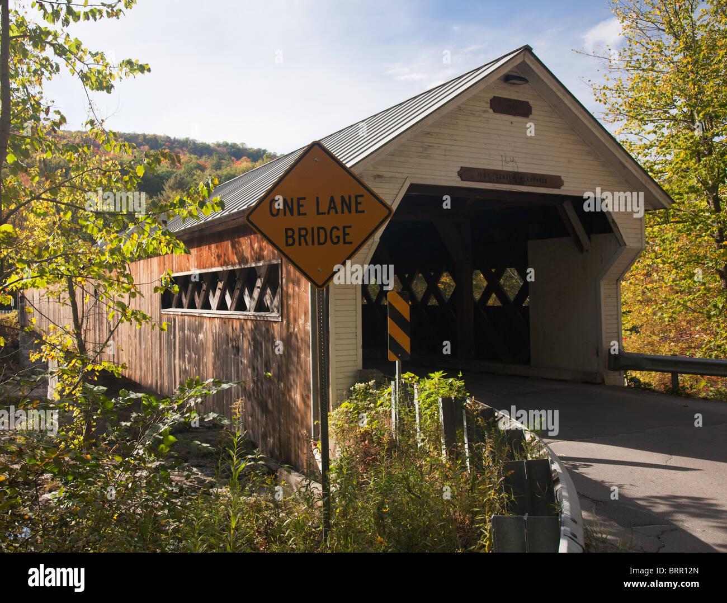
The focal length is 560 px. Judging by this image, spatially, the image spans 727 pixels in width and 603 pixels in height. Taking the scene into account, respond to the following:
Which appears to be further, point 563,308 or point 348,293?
point 563,308

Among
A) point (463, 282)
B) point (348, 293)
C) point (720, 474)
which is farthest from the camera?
point (463, 282)

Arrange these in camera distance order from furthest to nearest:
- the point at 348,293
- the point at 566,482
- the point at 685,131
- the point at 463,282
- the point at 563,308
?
the point at 685,131
the point at 463,282
the point at 563,308
the point at 348,293
the point at 566,482

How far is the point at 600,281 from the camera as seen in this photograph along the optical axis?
410 inches

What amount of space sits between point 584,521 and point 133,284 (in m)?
4.94

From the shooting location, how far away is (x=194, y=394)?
4.44 metres

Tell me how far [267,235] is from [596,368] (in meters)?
8.52

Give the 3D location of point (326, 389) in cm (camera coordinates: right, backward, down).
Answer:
(-24, -362, 57)

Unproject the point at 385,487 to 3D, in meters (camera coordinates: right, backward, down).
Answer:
(0.16, -4.05, 1.34)

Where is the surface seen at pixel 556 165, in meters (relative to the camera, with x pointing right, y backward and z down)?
(3.24, -9.41, -2.28)

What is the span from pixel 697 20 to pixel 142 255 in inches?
740

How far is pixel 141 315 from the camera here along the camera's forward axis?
6172 millimetres

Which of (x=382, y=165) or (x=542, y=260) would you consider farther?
(x=542, y=260)

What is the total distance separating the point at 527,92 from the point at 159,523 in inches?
328

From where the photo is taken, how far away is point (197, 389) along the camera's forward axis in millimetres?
4453

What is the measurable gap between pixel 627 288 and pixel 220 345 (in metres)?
14.8

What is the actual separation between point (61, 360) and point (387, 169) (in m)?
4.83

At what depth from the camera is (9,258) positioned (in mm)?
5793

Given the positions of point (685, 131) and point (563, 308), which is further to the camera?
point (685, 131)

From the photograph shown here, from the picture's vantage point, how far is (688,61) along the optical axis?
1664 centimetres

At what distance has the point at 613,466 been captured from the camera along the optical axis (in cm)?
588

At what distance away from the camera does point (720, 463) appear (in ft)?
19.2

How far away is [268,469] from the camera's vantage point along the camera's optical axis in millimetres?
8281
